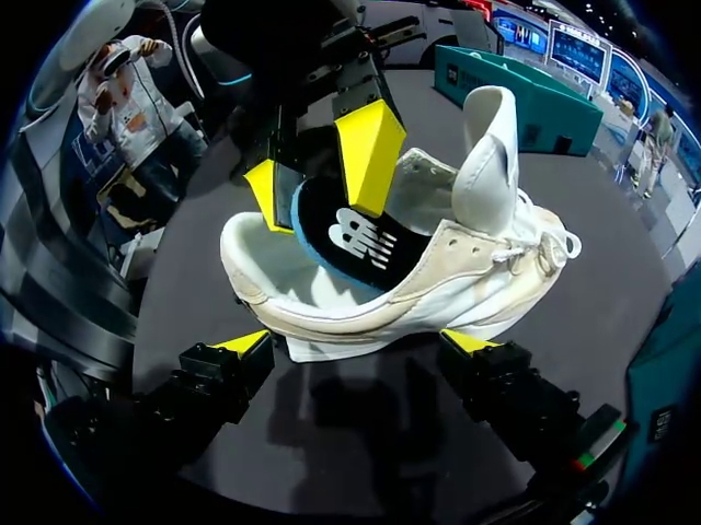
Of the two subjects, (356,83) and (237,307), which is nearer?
(356,83)

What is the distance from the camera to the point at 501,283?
131 mm

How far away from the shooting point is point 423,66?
1.728 metres

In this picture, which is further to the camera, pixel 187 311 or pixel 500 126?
pixel 187 311

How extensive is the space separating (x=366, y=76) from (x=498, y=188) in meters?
0.077

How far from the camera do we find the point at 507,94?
0.221 feet

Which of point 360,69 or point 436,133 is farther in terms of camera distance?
point 436,133

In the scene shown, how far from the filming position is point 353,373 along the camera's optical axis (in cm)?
16.8

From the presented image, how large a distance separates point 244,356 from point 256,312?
0.041 meters

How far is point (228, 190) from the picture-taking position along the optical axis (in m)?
0.322

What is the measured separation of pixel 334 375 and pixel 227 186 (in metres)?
0.326

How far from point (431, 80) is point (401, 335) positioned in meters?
0.780

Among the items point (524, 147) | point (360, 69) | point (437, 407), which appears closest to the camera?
point (360, 69)

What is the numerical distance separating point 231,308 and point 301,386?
0.108 metres

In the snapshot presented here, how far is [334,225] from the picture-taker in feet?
0.343

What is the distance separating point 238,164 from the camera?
1.197 feet

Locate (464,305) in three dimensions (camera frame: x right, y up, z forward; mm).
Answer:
(67, -32, 125)

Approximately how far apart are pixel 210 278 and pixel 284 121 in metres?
0.208

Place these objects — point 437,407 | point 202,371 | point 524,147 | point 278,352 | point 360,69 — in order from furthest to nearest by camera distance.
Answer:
point 524,147 > point 278,352 > point 437,407 > point 360,69 > point 202,371

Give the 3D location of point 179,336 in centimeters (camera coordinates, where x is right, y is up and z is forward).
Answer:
(-19.6, -9.5, 19.5)

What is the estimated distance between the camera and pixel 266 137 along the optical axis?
10.2 centimetres

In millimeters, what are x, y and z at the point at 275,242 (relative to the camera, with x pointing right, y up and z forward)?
(-47, 6, 134)

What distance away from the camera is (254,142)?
0.343 feet
